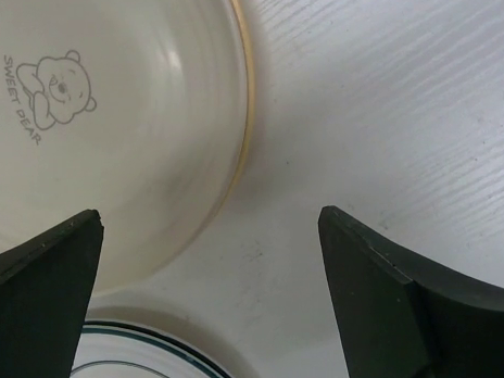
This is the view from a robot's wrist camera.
The gripper's remaining advance to be level with the plate near <64, 54> is 3.5 inches.
I need to move sideways to line up with the plate near <64, 54>, and the move is 2.8 inches to the left.
